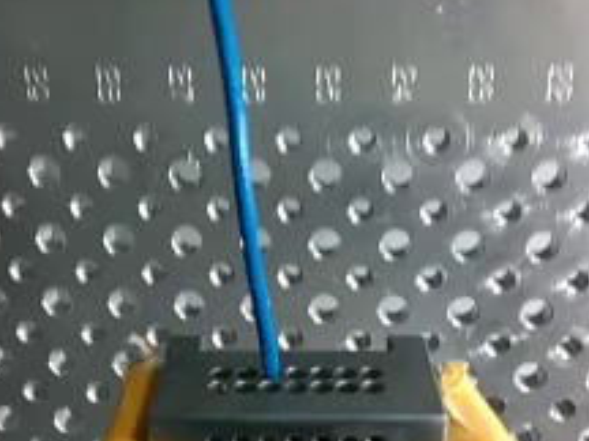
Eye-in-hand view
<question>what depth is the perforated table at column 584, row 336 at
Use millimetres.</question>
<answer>234 millimetres</answer>
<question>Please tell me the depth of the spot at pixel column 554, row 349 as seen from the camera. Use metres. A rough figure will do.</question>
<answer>0.24 metres</answer>
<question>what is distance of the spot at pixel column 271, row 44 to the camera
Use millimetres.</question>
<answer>221 millimetres</answer>
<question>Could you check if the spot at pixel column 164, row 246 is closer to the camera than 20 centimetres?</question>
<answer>No</answer>
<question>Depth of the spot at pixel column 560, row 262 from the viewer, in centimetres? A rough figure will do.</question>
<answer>23 centimetres</answer>
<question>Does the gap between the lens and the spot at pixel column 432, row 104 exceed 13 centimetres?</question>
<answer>Yes</answer>
